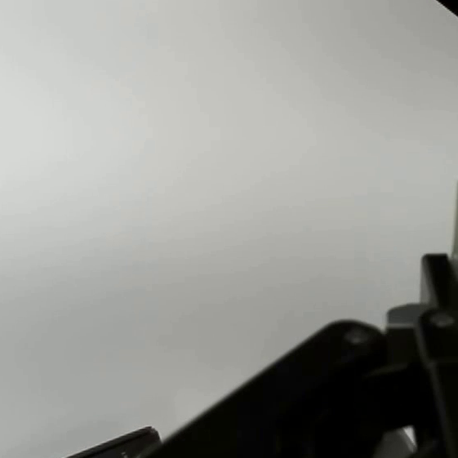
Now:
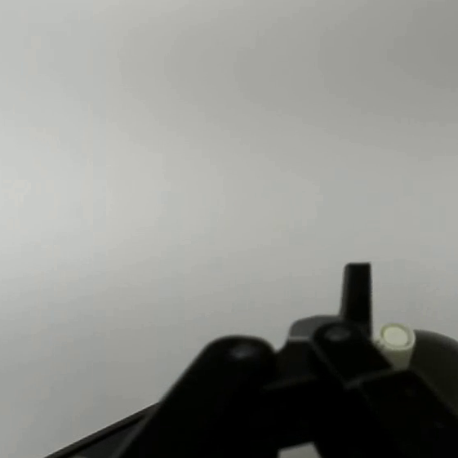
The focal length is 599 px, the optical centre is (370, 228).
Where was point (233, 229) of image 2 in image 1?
[220, 278]
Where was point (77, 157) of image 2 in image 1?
[98, 201]
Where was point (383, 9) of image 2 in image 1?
[380, 84]
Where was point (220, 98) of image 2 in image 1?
[225, 157]
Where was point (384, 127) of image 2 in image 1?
[363, 197]
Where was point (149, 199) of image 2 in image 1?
[153, 245]
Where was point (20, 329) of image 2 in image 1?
[33, 349]
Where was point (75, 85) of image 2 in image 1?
[105, 135]
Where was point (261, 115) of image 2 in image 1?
[258, 176]
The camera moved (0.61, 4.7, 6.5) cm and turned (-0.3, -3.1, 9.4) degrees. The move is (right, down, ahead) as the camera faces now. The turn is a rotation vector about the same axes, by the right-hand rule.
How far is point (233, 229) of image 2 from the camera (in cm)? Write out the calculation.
Match in image 1: (220, 278)
Lens distortion: small
Corrected for the turn = (220, 278) rotated by (0.3, 3.1, -9.4) degrees = (264, 295)
Parallax in y = 295 - 229 = 66 px
Pixels from centre = 295 - 228 = 67 px
Depth = (focal length * move down - pixels from centre * move ahead) / parallax = (599 * 4.7 - 67 * 6.5) / 66 = (2815.3 - 435.5) / 66 = 2379.8 / 66 = 36.1 cm
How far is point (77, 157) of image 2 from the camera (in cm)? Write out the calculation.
Match in image 1: (98, 201)
Lens distortion: small
Corrected for the turn = (98, 201) rotated by (0.3, 3.1, -9.4) degrees = (135, 240)
Parallax in y = 240 - 157 = 83 px
Pixels from centre = 240 - 228 = 12 px
Depth = (focal length * move down - pixels from centre * move ahead) / parallax = (599 * 4.7 - 12 * 6.5) / 83 = (2815.3 - 78) / 83 = 2737.3 / 83 = 33.0 cm
